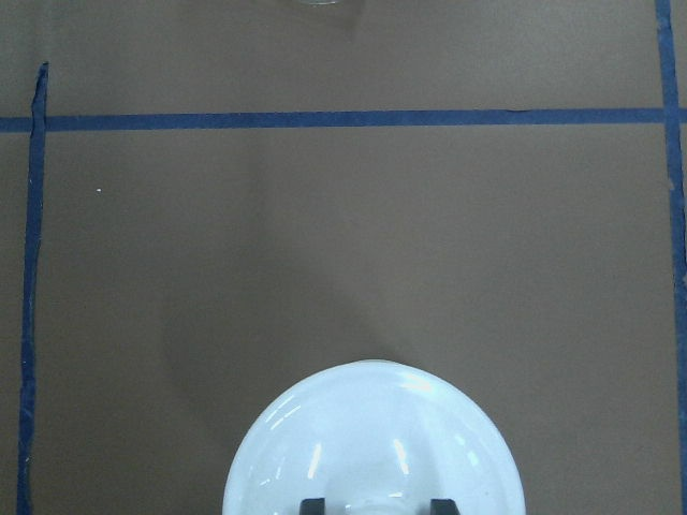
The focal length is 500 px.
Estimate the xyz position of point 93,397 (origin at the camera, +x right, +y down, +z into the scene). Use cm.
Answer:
(-15.2, 8.3, 30.2)

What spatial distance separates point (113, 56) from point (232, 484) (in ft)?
0.871

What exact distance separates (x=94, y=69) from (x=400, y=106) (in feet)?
0.638

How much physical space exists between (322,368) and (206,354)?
7.1 cm

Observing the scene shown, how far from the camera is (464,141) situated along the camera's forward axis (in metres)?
0.309

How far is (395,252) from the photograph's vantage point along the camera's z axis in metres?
0.306

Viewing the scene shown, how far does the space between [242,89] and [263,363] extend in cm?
17.0

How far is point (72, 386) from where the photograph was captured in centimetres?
30.3

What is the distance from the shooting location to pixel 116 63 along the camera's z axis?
315mm

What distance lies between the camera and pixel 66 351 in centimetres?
30.4

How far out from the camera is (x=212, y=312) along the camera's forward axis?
305 millimetres

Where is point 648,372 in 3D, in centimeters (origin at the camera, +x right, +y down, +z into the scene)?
(18.3, 6.8, 29.9)

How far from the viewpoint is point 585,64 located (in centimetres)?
31.1

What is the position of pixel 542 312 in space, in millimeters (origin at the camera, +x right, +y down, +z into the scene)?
(120, 32, 302)

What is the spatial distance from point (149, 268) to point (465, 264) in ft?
0.634

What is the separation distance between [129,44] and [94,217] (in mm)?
112

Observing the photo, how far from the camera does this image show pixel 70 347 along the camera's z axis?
0.304 m

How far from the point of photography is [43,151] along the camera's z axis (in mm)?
312
